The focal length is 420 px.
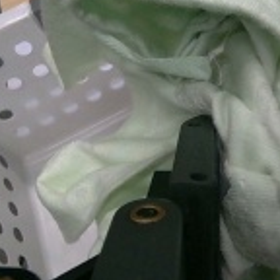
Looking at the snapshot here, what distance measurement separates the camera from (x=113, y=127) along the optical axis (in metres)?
0.26

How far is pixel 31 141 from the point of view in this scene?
260mm

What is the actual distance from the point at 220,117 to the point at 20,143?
0.18m

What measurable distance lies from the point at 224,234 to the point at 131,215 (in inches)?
1.06

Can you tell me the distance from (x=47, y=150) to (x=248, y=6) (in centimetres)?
19.9

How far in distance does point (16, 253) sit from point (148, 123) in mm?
118

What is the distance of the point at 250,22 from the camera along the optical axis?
3.53 inches

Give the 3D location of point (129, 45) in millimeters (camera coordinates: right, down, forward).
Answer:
(-2, -23, 104)

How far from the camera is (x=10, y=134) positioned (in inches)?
9.89

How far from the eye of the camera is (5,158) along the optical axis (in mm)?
252

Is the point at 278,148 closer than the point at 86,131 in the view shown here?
Yes

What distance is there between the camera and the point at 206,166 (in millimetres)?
83

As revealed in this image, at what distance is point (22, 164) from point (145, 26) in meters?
0.18

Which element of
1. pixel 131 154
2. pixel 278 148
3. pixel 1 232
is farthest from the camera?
pixel 1 232

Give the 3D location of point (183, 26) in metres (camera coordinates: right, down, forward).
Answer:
(0.010, -0.026, 0.099)

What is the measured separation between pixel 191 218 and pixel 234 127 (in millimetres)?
27

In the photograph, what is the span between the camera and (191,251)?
3.19 inches

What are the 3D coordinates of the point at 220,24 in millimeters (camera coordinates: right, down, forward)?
(19, -27, 96)

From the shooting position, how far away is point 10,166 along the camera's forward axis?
9.94 inches

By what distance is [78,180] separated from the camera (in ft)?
0.42

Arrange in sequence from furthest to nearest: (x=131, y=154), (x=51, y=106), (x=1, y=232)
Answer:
(x=51, y=106) > (x=1, y=232) > (x=131, y=154)

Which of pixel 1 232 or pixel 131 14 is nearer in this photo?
pixel 131 14
